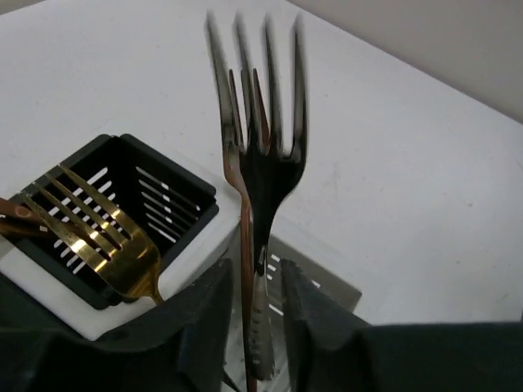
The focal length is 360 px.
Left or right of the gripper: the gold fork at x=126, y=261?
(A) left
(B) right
A
